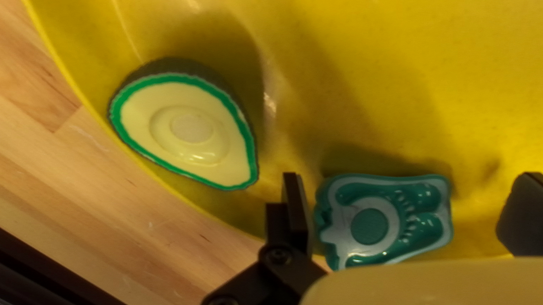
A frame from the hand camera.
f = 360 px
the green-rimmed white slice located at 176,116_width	0.05 m
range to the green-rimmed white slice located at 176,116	0.13 m
